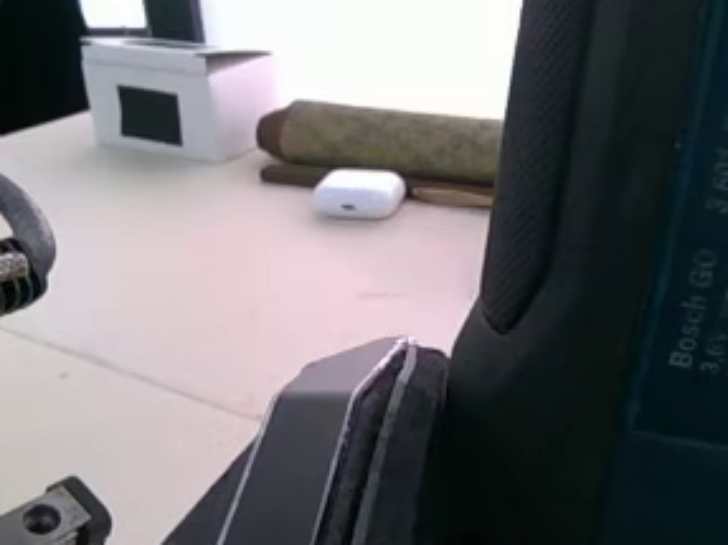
Operator: Give me the range from the camera to the surface at <277, 510>. Measure in cm.
Robot: The camera is 6.5 cm from the surface at <277, 510>.
Operator: depth of the surface at <97, 538>
Measure in cm.
Robot: Around 19.9 cm.
Operator: The surface at <82, 520> is how far from the surface at <716, 188>? Measure in cm.
Robot: 16.1 cm or so.
